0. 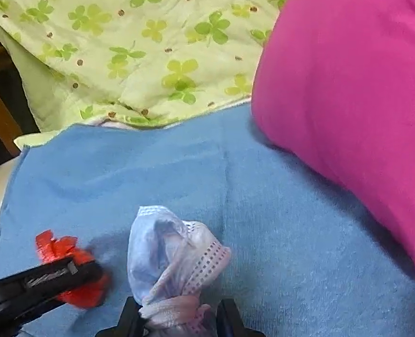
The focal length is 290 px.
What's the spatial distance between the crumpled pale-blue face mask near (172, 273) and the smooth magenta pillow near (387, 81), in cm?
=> Somewhere around 18.0 cm.
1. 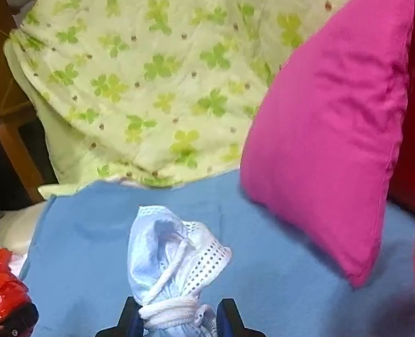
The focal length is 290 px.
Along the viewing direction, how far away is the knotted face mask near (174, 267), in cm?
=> Maybe 10.2 cm.
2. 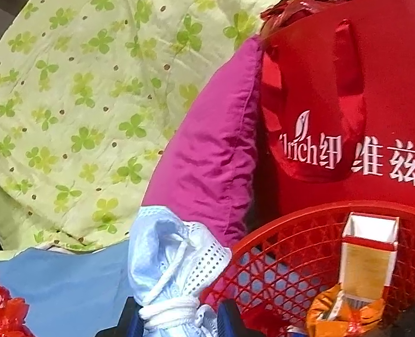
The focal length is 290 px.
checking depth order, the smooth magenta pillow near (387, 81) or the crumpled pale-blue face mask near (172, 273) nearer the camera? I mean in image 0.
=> The crumpled pale-blue face mask is closest.
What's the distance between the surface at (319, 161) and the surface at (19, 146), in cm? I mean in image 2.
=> Roughly 109.7 cm.
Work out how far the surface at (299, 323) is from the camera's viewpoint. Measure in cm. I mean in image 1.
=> About 26.0 cm from the camera.
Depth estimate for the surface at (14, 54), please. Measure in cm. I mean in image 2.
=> 98.5 cm from the camera.
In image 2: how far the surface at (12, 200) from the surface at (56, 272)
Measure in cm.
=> Roughly 55.1 cm in a straight line.
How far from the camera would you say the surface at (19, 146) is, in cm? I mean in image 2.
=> The depth is 99.0 cm.
